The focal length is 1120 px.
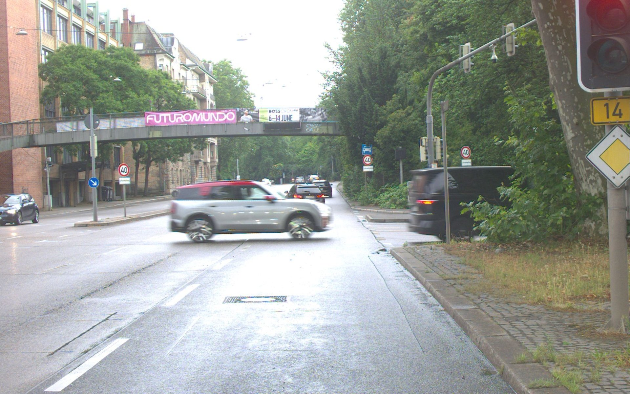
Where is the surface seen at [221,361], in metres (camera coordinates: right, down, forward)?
(-0.78, 1.43, 9.64)

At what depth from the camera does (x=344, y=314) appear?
12.9 metres

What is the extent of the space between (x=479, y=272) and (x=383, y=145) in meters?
46.7

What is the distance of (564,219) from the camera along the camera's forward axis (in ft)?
68.4

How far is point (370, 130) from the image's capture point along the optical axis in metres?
63.6

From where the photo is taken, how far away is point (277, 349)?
10277mm

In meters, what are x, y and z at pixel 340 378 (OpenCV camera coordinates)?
(0.21, 1.43, 8.76)

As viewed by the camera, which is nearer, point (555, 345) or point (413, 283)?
point (555, 345)

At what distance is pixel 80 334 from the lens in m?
11.7

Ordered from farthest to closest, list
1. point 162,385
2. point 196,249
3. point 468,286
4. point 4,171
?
point 4,171, point 196,249, point 468,286, point 162,385

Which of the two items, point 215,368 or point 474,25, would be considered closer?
point 215,368

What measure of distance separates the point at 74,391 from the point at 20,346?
2635 millimetres

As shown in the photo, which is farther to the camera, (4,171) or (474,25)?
(4,171)

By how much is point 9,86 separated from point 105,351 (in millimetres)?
70637

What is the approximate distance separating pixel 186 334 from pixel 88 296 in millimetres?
4439

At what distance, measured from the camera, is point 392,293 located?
15238 millimetres

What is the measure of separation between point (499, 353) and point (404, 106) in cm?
5292

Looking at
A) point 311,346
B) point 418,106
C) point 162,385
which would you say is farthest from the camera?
point 418,106

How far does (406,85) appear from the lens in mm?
72228

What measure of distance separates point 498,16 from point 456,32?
12.5 meters

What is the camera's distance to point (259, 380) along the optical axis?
878 centimetres

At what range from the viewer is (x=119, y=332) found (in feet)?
38.4

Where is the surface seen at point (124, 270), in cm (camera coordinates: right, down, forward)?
(-337, 138, 2016)
